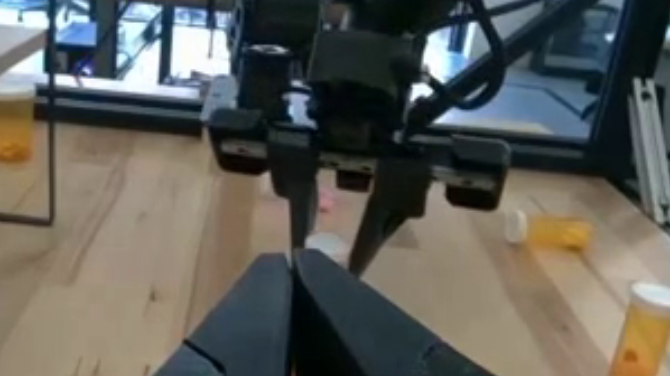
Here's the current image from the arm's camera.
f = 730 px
* **point [583, 254] z-depth:** 61.7 centimeters.
* **closer to camera (point [113, 202] vs point [122, 345]):** Point [122, 345].
* **camera range to point [359, 68]:** 41.3 centimeters.
* **farther object (point [305, 271] | point [637, 341]):** Point [637, 341].
* **point [653, 352] to point [359, 68] straight line:** 22.5 centimeters.
* **point [653, 352] distance from lens:** 43.3 centimeters.
